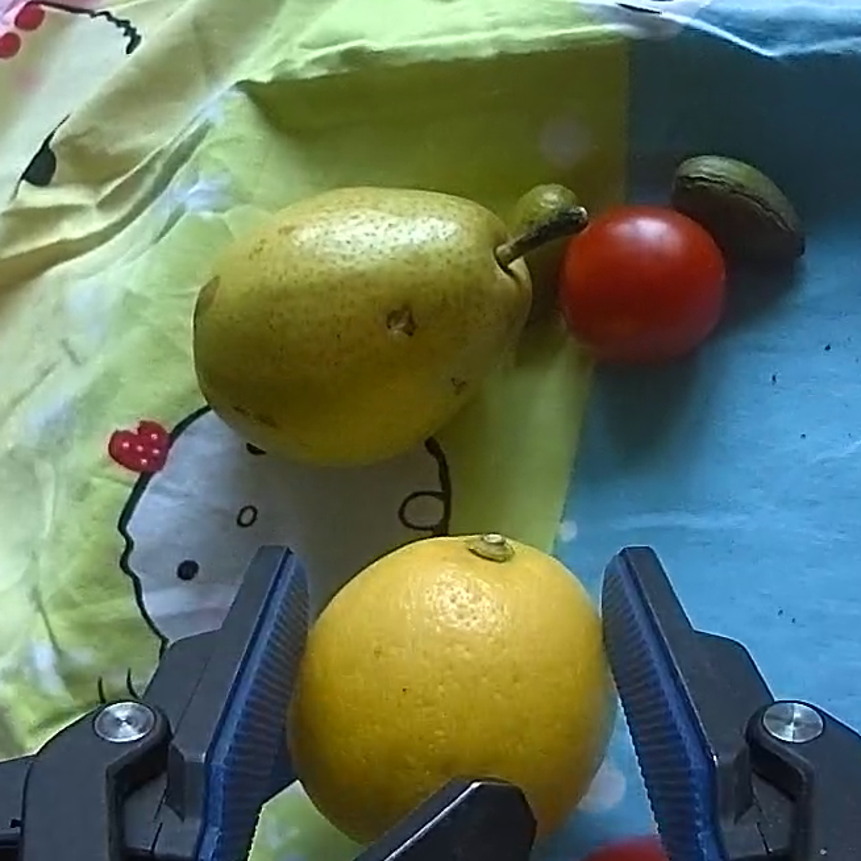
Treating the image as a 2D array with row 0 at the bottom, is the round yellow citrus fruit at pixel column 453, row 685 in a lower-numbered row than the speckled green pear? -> Yes
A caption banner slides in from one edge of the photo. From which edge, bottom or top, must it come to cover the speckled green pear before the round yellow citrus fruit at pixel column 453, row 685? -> Top
